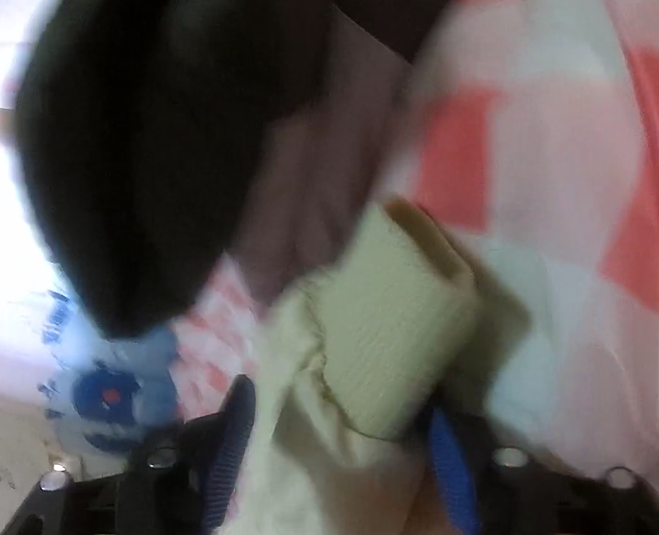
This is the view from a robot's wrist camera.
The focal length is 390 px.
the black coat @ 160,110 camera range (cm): 17
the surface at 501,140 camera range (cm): 12
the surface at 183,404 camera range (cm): 90
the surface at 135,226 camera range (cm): 22
